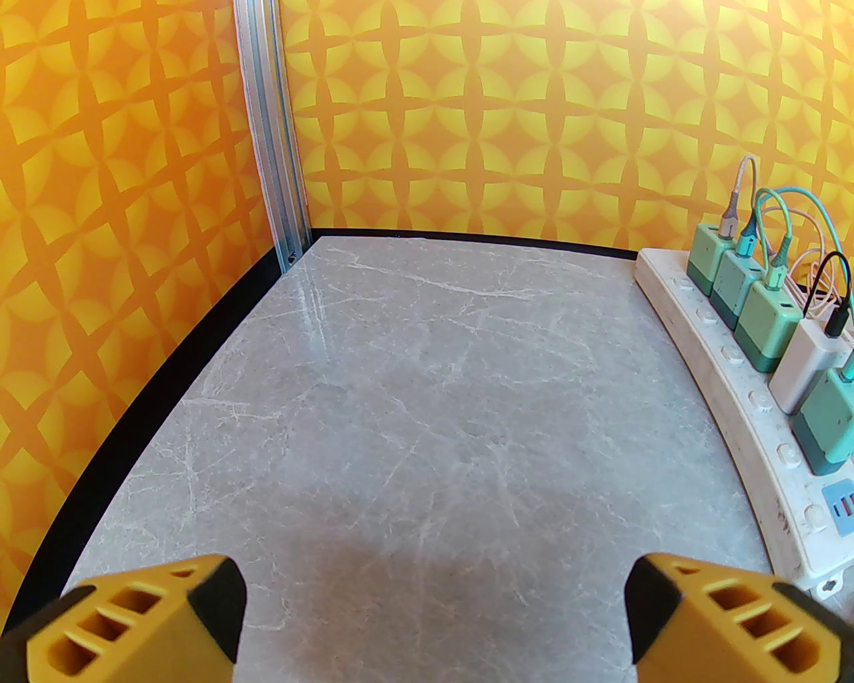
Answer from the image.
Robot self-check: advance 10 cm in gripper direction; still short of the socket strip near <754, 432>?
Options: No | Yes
No
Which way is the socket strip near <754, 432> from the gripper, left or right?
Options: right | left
right
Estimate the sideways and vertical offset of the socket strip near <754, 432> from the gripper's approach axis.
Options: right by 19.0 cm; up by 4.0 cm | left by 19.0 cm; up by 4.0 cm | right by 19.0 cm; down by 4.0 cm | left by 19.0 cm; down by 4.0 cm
right by 19.0 cm; down by 4.0 cm
